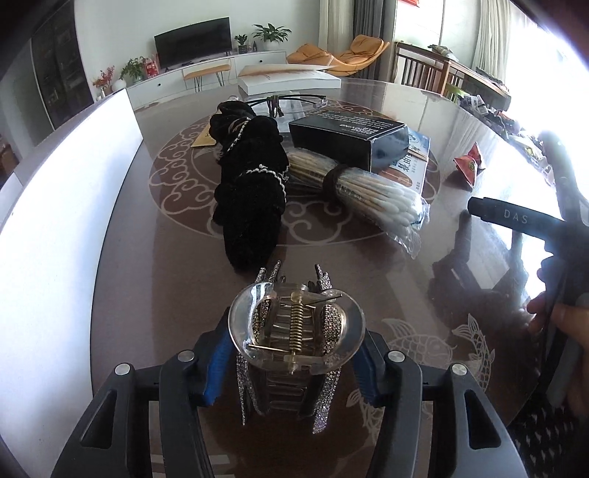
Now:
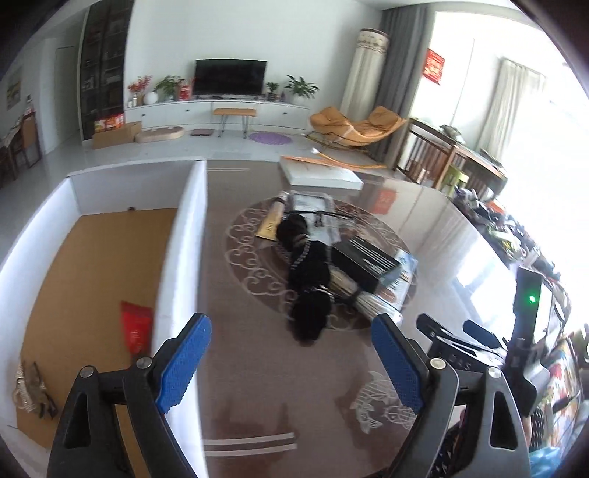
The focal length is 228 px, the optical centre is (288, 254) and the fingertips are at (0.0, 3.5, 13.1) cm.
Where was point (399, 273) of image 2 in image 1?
[405, 147]
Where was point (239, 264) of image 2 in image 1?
[161, 183]
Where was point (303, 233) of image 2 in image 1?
[244, 117]
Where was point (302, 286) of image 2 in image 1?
[233, 179]
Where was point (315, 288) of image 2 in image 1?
[250, 171]
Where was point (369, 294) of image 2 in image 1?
[359, 171]
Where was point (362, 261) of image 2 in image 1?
[337, 127]
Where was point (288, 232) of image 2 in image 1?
[222, 122]
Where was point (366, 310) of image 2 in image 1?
[357, 198]
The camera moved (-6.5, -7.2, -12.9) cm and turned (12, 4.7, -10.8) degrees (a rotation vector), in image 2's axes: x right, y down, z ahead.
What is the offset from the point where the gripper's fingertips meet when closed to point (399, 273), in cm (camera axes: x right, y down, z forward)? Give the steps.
Match in image 1: (405, 147)
Lens distortion: too large to triangulate
Estimated depth ≈ 32.0 cm
Right of the camera ≈ 17.1 cm
Down from the camera ≈ 2.8 cm
From the fingertips = (right, down, depth) − fingertips = (17.1, 2.8, 32.0) − (0.0, 3.5, 13.1) = (17.1, -0.7, 18.9) cm
Would closing now pinch that exact spot? no
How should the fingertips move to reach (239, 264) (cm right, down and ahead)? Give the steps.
Match in image 1: (161, 183)
Lens distortion: too large to triangulate
Estimated depth ≈ 33.9 cm
Right of the camera = (x − centre x) × depth / focal length = (239 − 288) × 33.9 / 228 = -7.3 cm
Down from the camera = (y − centre y) × depth / focal length = (264 − 254) × 33.9 / 228 = 1.5 cm
From the fingertips = (right, down, depth) − fingertips = (-7.3, 1.5, 33.9) − (0.0, 3.5, 13.1) = (-7.3, -2.0, 20.8) cm
Would closing now pinch that exact spot? no
